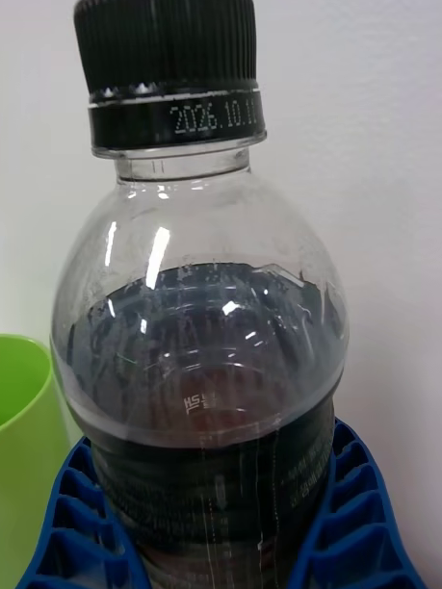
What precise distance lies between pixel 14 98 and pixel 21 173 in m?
0.060

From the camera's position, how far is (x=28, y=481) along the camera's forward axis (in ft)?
1.000

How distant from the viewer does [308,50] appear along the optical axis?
209 millimetres

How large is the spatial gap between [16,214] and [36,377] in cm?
16.3

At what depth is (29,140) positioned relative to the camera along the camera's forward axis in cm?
30.8

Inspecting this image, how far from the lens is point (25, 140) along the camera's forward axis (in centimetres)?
31.1

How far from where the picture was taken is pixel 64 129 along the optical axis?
281mm

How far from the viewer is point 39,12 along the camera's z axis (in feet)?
0.839

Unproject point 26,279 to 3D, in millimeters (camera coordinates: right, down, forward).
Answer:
(-205, -16, 395)

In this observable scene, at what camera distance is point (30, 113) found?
296 millimetres

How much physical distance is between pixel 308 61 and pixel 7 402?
0.423 meters

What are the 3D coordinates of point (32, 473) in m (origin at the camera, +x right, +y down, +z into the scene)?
(-0.157, 0.149, 0.307)

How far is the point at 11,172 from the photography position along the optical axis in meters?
0.339

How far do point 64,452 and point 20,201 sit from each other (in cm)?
24.0

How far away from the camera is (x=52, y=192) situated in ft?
1.032

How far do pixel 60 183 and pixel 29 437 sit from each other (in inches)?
8.11

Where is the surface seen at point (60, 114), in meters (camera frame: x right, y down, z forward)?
(-0.119, -0.134, 0.278)
